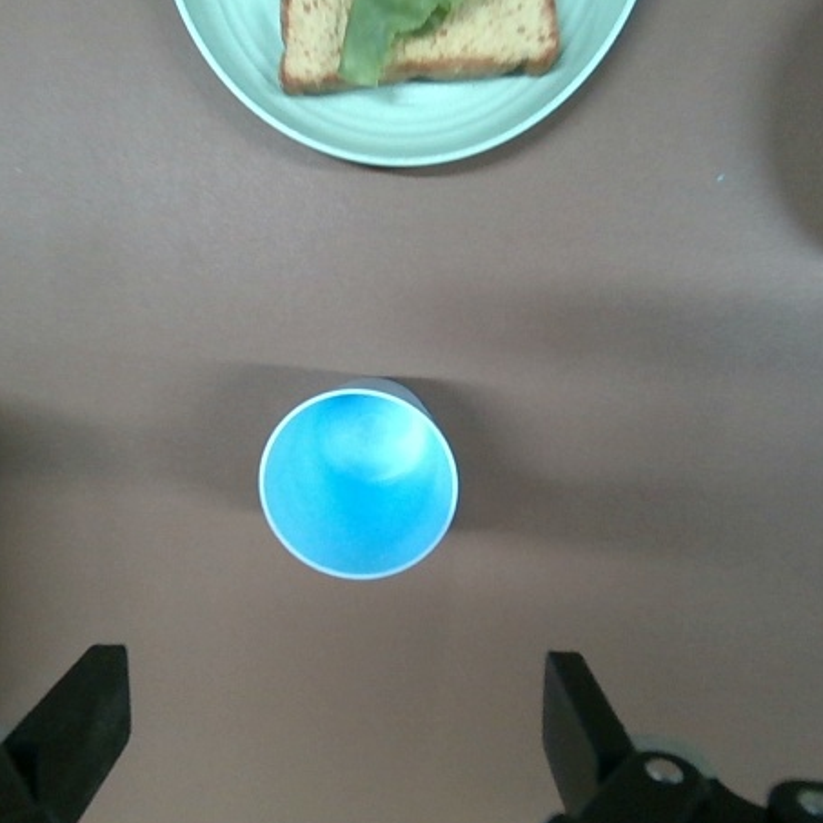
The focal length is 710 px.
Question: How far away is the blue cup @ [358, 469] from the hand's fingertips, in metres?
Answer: 0.194 m

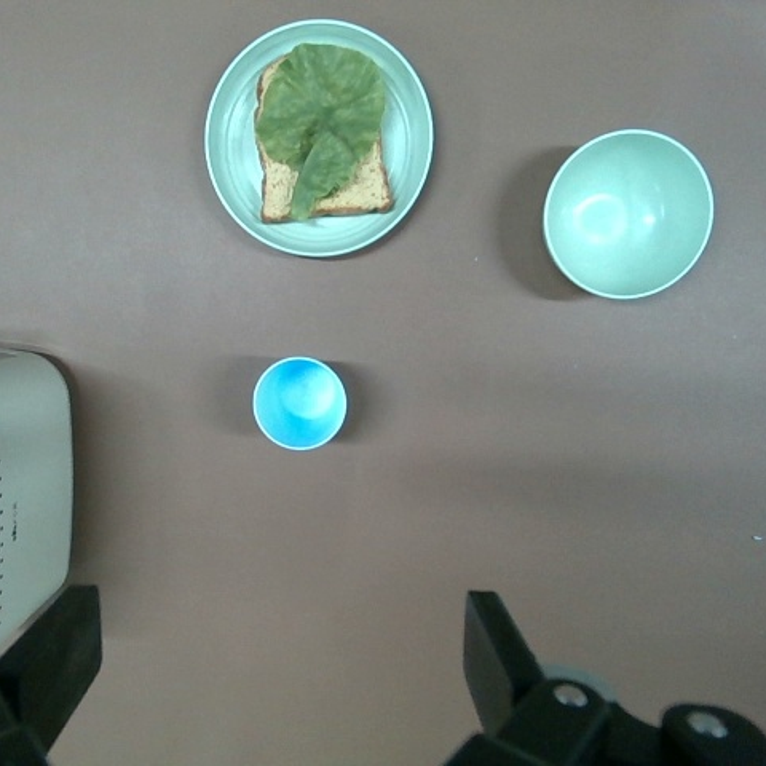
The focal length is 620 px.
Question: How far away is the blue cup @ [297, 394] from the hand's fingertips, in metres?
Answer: 0.428 m

